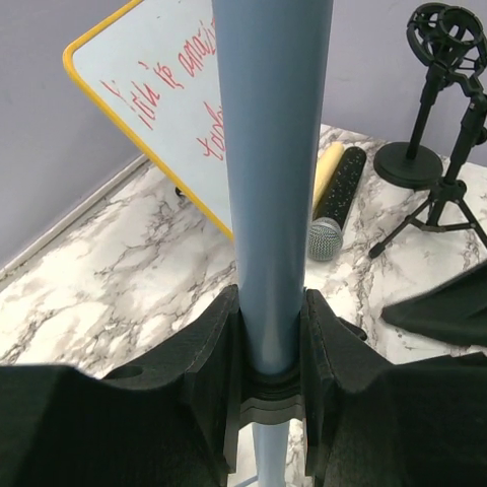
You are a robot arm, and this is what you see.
Q1. Need the left-right offset of the whiteboard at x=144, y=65 wrt the fingertips.
a: left: 0.148 metres
b: right: 0.148 metres
A1. a: left: 0.148 metres

Q2. 0.5 metres forward along the gripper axis — would that still leave it short of the whiteboard?
a: Yes
b: No
A2. b: No

